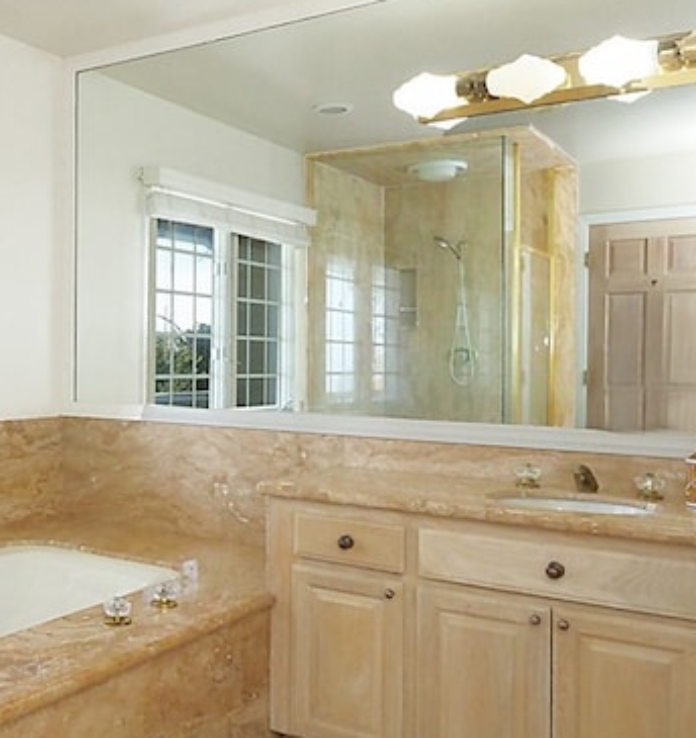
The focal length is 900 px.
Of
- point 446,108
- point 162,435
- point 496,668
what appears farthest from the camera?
point 162,435

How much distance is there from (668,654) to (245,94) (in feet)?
7.87

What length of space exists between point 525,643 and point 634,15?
1.80 m

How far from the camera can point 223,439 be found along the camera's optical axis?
11.1 feet

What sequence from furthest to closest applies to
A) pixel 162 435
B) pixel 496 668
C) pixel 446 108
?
pixel 162 435, pixel 446 108, pixel 496 668

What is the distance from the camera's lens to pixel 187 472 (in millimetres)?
3458

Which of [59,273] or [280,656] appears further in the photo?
[59,273]

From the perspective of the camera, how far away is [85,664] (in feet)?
6.59

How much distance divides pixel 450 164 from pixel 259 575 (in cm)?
147

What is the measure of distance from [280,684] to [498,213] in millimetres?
1599

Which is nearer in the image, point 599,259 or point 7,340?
point 599,259

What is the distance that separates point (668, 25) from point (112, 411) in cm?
240

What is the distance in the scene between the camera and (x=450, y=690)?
2.42m

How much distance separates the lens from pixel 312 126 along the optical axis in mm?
3263

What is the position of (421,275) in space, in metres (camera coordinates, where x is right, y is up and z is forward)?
(0.24, 0.31, 3.02)

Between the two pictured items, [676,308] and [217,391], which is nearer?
[676,308]

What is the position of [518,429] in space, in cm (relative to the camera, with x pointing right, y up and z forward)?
(52, -19, 282)

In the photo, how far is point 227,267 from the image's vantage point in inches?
137

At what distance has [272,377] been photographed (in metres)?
3.33

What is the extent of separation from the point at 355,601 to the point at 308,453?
0.75m

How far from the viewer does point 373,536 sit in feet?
8.30

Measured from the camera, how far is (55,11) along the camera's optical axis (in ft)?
10.3

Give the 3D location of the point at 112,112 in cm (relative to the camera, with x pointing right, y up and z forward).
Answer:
(-97, 106, 362)
